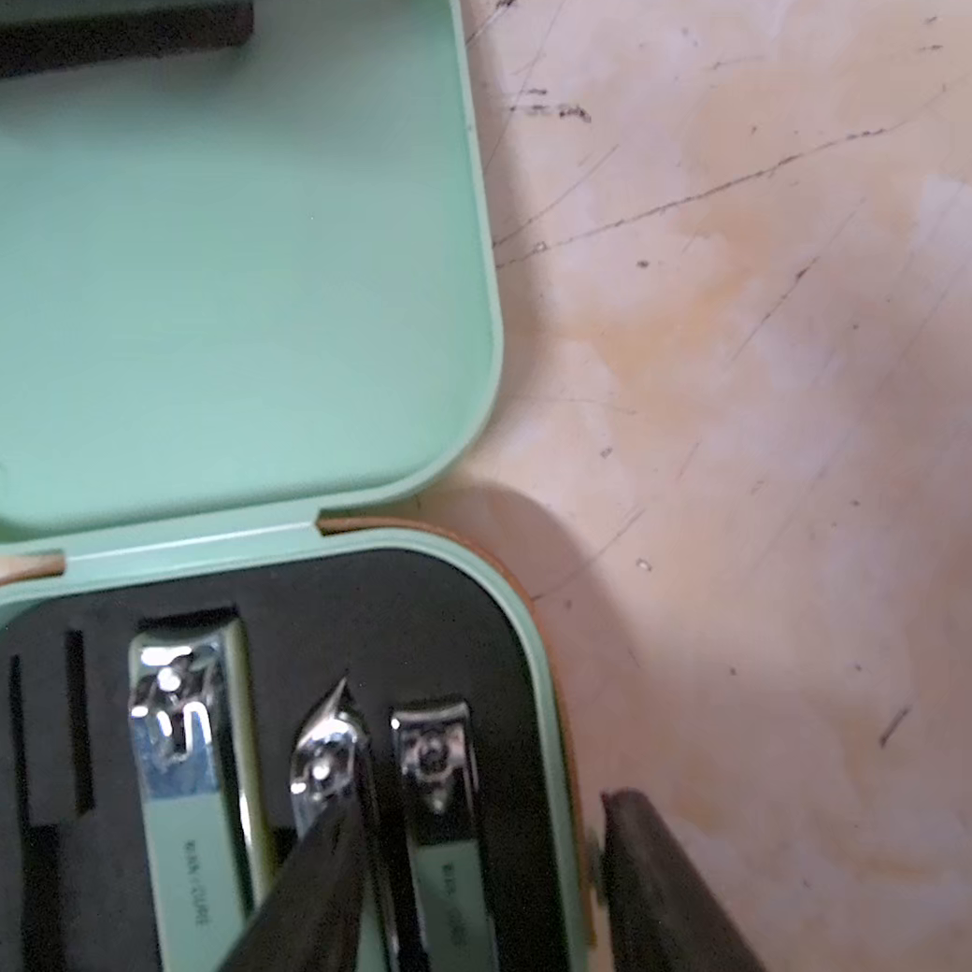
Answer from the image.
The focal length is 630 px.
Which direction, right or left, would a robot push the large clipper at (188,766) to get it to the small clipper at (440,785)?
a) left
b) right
b) right
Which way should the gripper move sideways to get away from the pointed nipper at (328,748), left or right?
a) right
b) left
a) right
